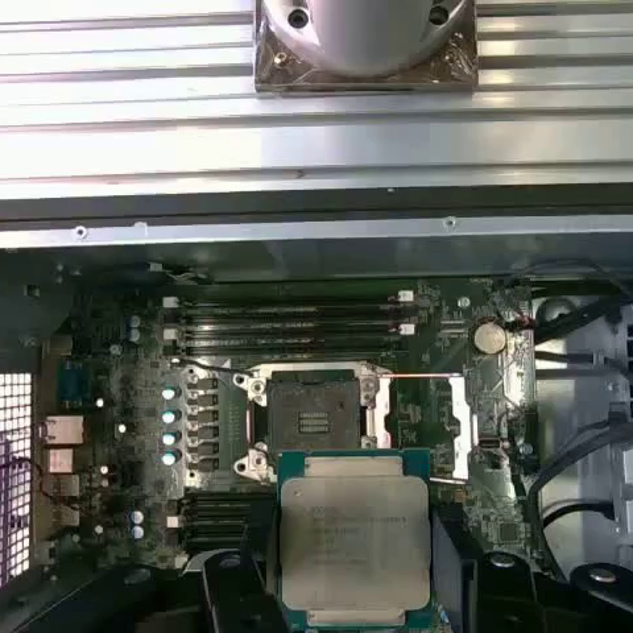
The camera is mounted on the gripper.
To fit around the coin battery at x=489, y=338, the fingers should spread twenty-two millimetres.
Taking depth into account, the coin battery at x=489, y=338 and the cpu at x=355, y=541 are two hundred thirteen millimetres apart.
